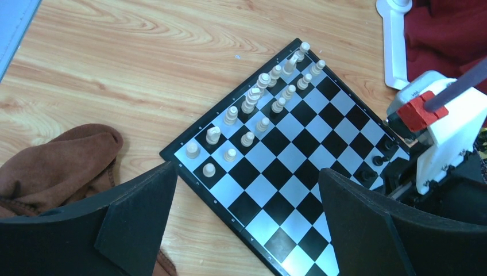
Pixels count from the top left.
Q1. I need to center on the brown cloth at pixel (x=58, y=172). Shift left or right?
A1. The answer is left.

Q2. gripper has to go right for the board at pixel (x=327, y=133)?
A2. Yes

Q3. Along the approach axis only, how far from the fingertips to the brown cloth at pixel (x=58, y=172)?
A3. That'd be 6.0 cm.

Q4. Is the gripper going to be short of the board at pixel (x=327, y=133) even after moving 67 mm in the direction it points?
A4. Yes

